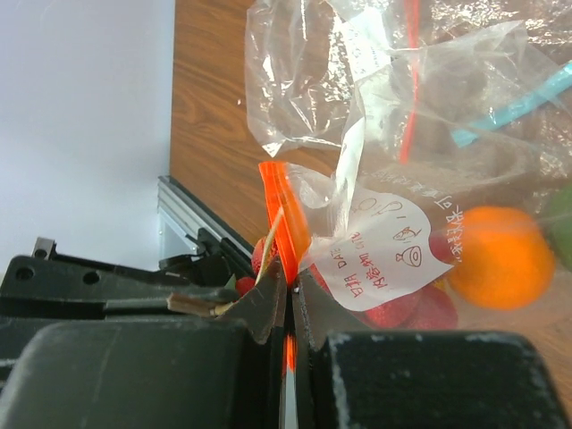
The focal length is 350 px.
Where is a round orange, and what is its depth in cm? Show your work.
Position in the image: (499, 257)
Edges: (493, 308), (516, 209)
Apparent size = sqrt((516 - 493)**2 + (308 - 209)**2) = 102 px
Actual size ~ 7.7 cm
Depth = focal length * actual size / apparent size = 350 * 7.7 / 102 = 26.4 cm
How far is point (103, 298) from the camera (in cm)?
18.0
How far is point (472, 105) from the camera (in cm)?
27.9
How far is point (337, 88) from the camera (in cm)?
38.3
